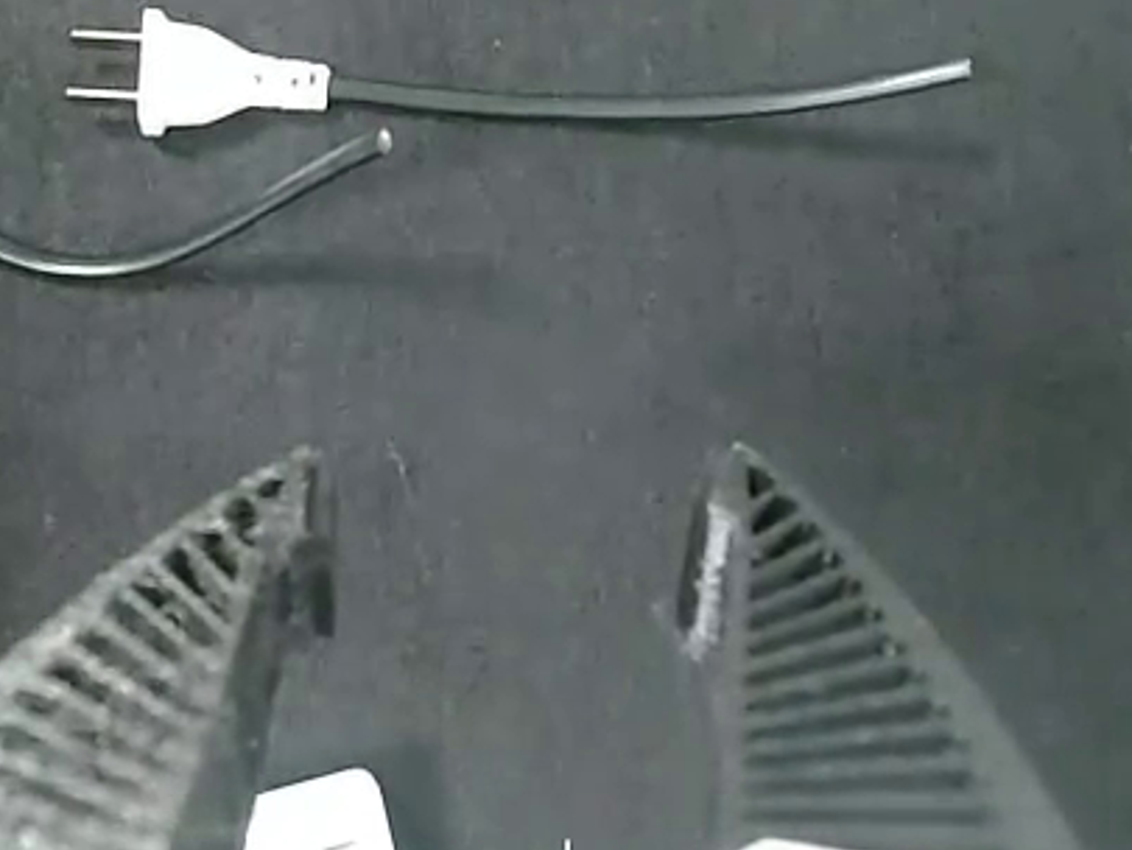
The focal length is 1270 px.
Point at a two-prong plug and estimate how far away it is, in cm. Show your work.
Position in the image: (199, 82)
Endpoints: (180, 127), (211, 32)
Span in pixels = √((211 - 180)² + (127 - 32)²) = 100 px
Real span ≈ 2.0 cm
Distance = focal length · real span / span in pixels = 1270 · 2.0 / 100 = 25.4 cm
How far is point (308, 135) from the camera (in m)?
0.262
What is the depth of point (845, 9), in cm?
27.1
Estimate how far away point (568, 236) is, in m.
0.260
